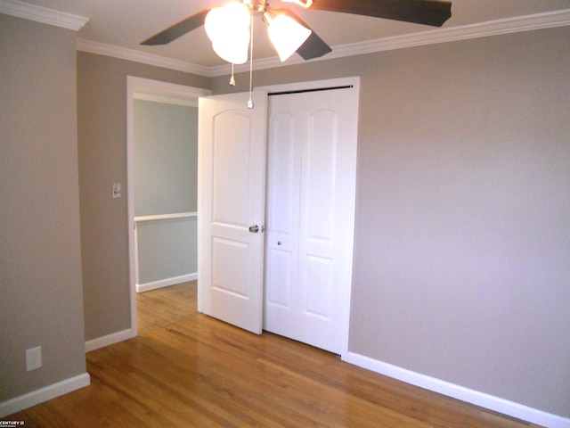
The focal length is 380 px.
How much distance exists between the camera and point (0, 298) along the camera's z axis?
218cm

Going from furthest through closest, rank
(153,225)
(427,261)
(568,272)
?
(153,225)
(427,261)
(568,272)

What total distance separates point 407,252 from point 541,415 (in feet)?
4.06

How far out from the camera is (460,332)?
8.25ft

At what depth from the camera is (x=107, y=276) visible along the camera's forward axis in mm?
3115

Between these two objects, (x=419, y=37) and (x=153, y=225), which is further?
(x=153, y=225)

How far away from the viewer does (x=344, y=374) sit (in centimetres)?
283

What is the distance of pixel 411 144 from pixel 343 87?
2.34 feet

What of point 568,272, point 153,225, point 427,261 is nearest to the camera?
point 568,272

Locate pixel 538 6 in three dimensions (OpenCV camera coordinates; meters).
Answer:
(1.36, -1.11, 2.03)

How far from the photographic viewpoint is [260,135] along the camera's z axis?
325 centimetres

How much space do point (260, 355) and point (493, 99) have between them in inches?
98.3

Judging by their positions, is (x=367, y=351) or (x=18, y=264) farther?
(x=367, y=351)

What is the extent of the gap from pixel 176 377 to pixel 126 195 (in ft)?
4.97

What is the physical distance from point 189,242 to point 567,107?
161 inches

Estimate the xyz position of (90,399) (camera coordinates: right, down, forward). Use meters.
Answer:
(-1.26, 1.20, 2.45)

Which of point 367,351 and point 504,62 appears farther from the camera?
point 367,351

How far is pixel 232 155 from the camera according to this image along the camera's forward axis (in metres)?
3.46

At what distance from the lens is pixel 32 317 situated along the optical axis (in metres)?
2.32

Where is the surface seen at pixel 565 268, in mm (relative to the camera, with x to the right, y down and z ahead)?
(1613, 315, 2174)

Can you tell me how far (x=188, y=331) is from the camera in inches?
137

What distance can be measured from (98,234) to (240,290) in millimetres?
1306

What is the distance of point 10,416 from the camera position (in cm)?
224
